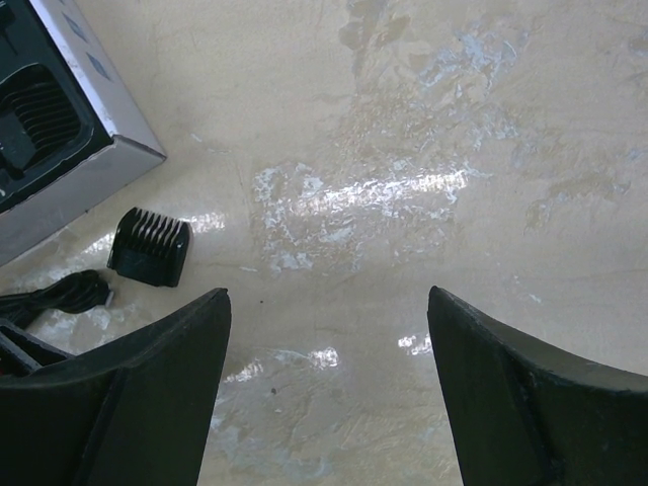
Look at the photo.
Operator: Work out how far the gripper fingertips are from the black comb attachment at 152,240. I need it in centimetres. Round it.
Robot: 18 cm.
